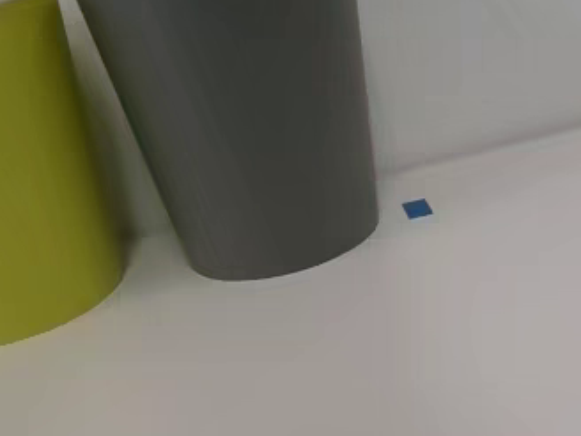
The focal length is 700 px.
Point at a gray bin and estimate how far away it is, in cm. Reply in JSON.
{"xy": [245, 82], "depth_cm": 44.2}
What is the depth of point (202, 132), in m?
0.460
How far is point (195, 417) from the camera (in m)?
0.360
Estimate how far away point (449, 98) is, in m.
0.622
